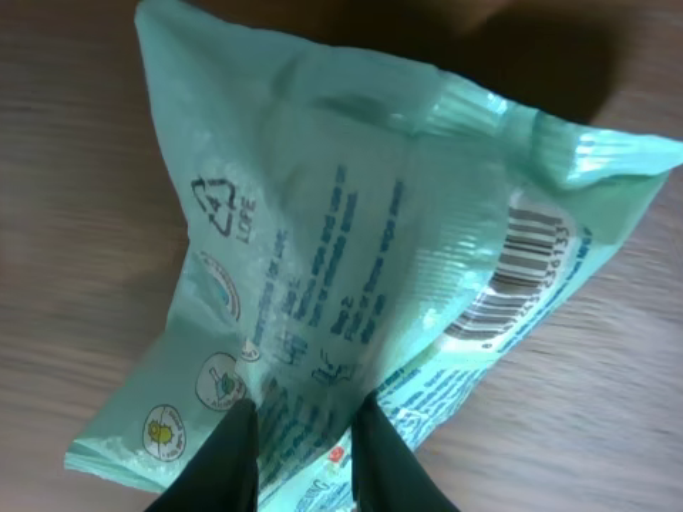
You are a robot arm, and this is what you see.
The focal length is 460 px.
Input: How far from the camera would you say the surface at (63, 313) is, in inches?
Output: About 5.0 inches
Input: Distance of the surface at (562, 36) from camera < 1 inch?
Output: No
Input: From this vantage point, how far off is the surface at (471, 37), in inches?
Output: About 3.2 inches
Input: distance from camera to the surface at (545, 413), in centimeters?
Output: About 12.3 centimeters
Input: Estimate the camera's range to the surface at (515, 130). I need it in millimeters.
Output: About 79 millimeters
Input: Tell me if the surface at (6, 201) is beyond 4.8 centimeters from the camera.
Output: Yes
